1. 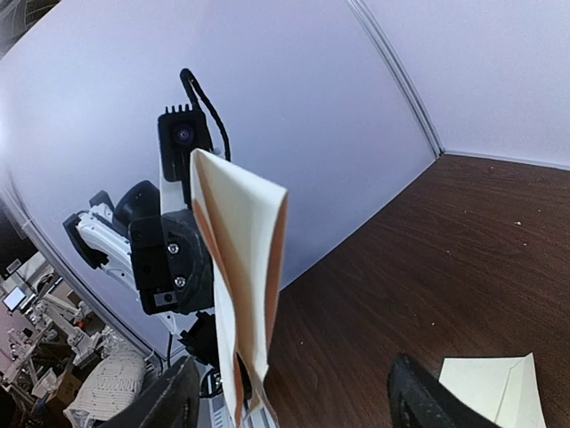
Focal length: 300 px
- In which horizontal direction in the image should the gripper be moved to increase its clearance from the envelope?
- Left.
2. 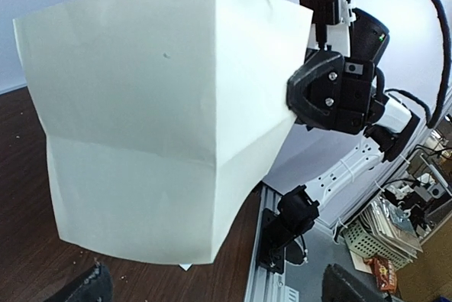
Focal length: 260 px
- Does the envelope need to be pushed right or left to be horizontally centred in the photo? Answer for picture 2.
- Right.
